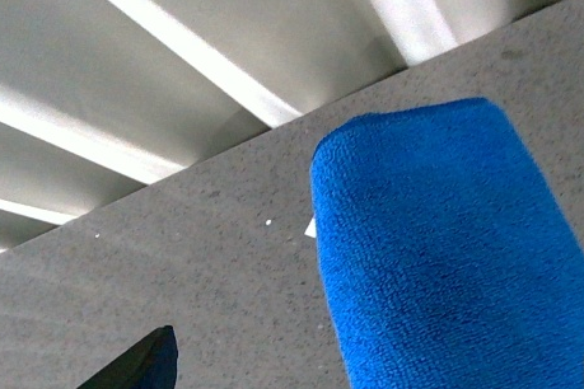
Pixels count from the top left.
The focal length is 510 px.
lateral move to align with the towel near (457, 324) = 4.0 centimeters to the right
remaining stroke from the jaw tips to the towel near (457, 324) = 7.2 centimeters
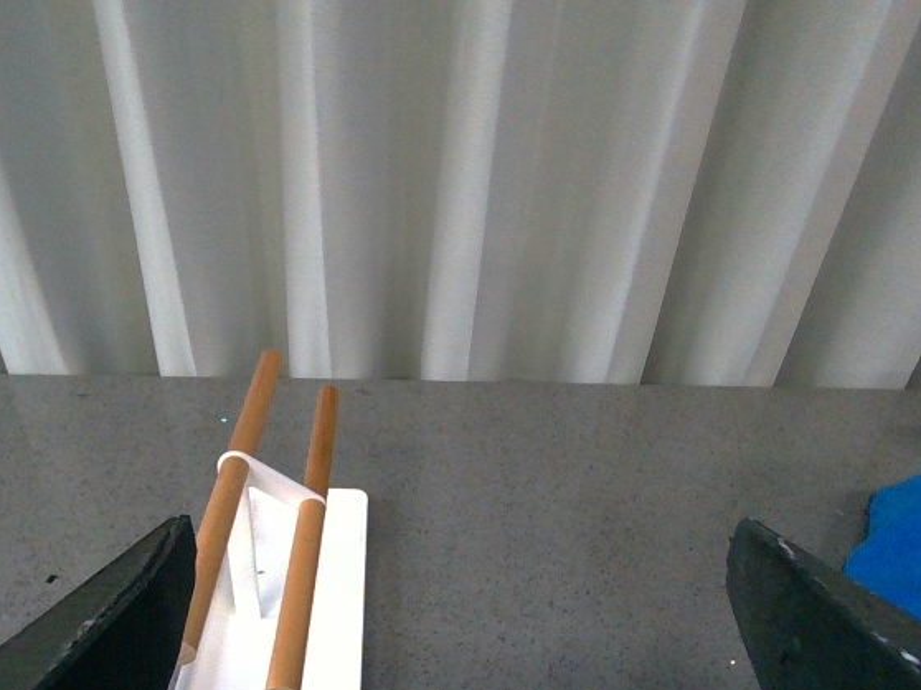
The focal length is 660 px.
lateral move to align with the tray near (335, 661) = 4.4 centimeters to the left
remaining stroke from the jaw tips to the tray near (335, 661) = 19.0 centimeters
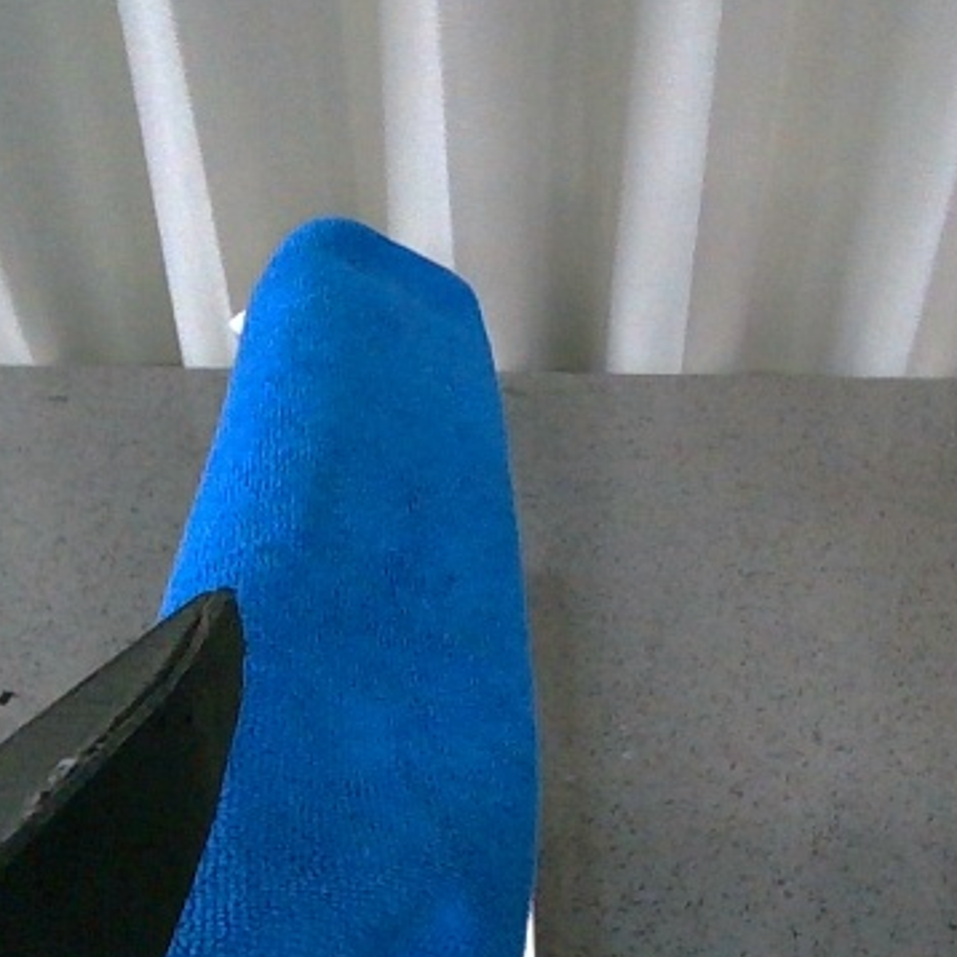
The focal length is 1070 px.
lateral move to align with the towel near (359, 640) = 5.8 centimeters to the left
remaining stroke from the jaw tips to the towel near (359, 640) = 11.5 centimeters
